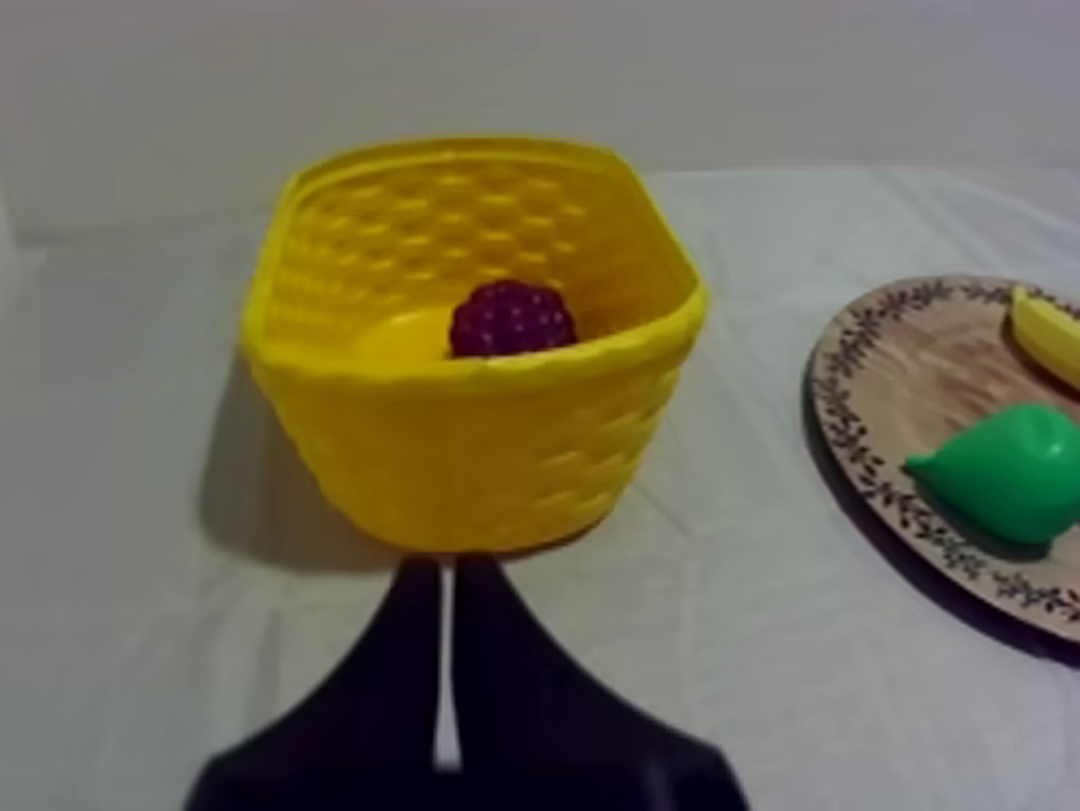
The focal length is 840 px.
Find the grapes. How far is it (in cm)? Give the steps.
Position in the image: (514, 315)
Edge pixels: (451, 325), (567, 309)
Size in pixels = √((567 − 451)² + (325 − 309)²) = 117 px
True size ≈ 6.3 cm
Distance = focal length × true size ÷ size in pixels = 840 × 6.3 ÷ 117 = 45.2 cm
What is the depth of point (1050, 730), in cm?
25.7
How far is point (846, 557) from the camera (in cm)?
34.9
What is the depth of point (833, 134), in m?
0.66
